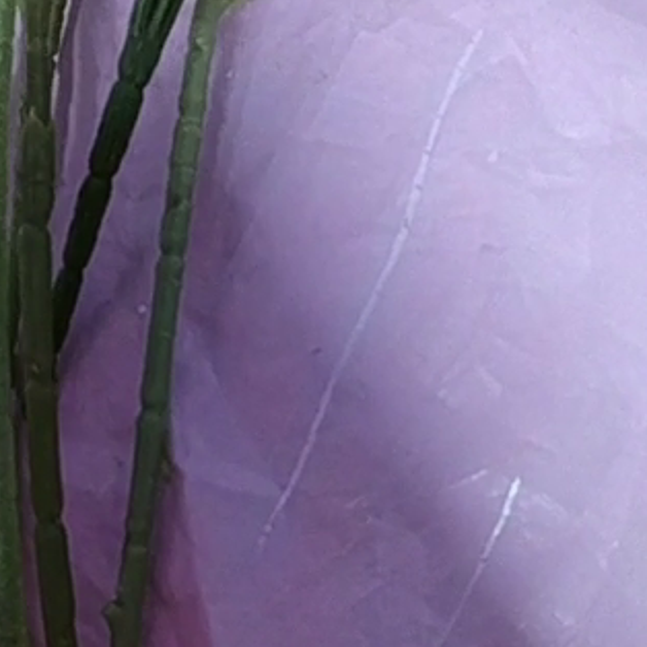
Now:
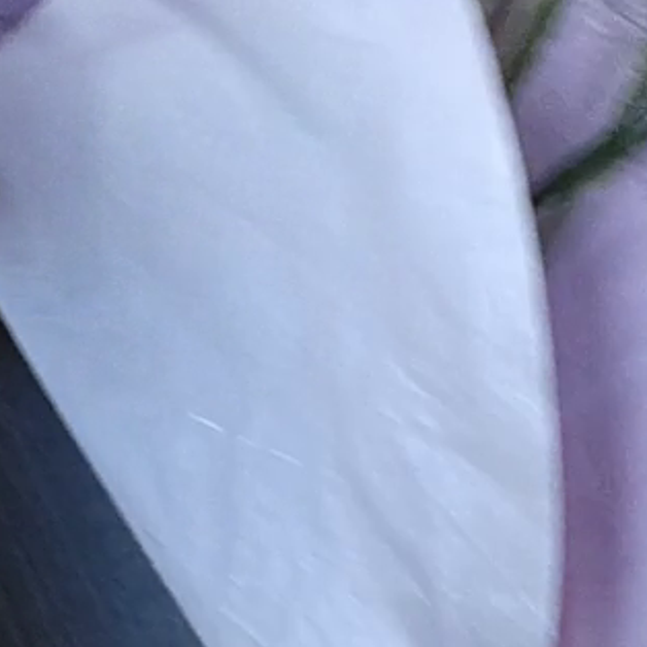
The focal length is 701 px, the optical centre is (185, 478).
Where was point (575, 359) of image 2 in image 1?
[224, 378]
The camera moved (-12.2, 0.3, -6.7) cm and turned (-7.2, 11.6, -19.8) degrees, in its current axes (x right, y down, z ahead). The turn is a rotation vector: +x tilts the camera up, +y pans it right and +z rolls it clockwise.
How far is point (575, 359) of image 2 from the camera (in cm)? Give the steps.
Match in image 1: (224, 378)
Lens distortion: too large to triangulate
Estimated depth ≈ 18.0 cm
